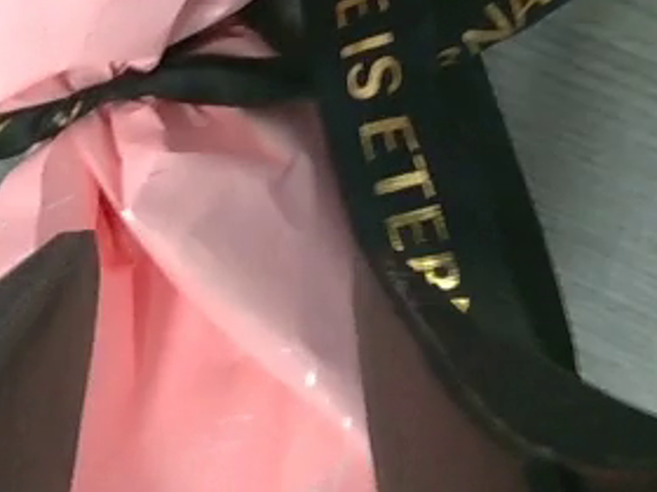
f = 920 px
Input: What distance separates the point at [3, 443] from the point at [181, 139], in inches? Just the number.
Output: 3.7
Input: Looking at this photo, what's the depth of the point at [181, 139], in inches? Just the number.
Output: 7.0
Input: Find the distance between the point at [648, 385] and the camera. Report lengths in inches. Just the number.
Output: 8.9
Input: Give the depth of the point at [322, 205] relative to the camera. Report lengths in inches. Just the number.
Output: 7.2
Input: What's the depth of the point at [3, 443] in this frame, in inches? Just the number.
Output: 3.6
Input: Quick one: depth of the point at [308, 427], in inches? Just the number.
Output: 7.4
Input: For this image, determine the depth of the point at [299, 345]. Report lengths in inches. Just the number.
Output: 7.0
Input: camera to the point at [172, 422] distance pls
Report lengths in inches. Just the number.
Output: 7.8
